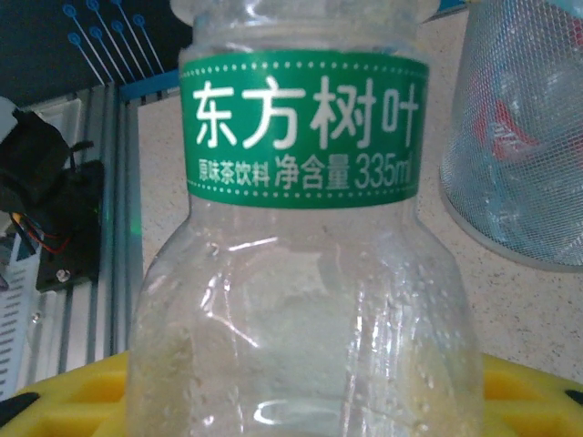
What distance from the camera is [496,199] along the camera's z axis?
317mm

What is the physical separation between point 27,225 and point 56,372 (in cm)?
17.2

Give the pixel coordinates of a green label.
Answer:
(305, 131)

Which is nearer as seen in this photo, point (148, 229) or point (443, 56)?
point (148, 229)

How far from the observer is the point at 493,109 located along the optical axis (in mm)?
266

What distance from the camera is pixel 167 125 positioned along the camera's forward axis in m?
0.557

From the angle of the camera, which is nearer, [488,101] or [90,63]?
[488,101]

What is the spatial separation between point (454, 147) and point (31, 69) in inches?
26.90

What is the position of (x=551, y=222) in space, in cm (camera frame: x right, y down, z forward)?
(21.5, 0.0, 29.3)

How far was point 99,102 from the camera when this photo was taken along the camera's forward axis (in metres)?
0.621

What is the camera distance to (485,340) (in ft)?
1.036

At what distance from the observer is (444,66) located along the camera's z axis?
0.542m

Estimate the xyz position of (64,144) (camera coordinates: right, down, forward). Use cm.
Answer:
(-25.2, -8.6, 38.9)

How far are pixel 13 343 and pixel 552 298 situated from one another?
54.8 centimetres

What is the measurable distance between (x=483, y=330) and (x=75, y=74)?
0.735 meters

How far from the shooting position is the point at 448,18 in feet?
2.019

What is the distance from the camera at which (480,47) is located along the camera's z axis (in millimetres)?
256

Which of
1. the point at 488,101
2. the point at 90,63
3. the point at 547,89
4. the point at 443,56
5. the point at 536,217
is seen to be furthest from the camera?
the point at 90,63
